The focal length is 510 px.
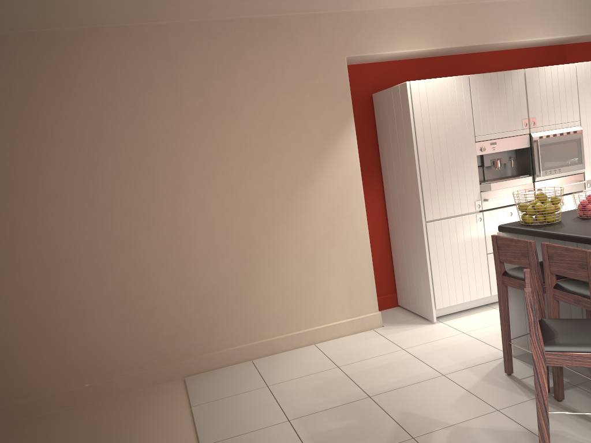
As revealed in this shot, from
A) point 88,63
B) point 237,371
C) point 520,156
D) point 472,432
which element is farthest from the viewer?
point 520,156

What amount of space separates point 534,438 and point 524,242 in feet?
3.79

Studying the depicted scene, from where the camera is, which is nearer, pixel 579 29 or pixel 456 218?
pixel 456 218

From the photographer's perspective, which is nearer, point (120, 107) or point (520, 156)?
point (120, 107)

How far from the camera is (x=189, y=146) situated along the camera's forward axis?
4.37m

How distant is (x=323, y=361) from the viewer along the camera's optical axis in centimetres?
436

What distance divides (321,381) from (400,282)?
1766 mm

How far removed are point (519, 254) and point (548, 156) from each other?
7.19 ft

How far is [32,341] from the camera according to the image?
162 inches

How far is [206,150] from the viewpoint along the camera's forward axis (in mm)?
4408

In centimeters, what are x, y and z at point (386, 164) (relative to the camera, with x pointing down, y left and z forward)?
(-55, -93, 521)

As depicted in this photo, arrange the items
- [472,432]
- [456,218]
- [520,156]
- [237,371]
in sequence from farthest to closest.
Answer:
1. [520,156]
2. [456,218]
3. [237,371]
4. [472,432]

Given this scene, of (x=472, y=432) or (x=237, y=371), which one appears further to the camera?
(x=237, y=371)

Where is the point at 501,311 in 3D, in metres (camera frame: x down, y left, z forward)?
(0.65, -1.45, 3.60)

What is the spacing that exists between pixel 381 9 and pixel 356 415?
11.7 ft

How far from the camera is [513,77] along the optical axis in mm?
4902

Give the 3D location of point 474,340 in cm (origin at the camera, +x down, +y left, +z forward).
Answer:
(104, -152, 434)

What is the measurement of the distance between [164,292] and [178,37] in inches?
84.7

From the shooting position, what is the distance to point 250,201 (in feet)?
14.9

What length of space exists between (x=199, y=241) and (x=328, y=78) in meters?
1.88

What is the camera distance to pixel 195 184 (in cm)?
440

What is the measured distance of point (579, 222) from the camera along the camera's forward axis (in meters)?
3.49

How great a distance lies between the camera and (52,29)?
3.99 meters
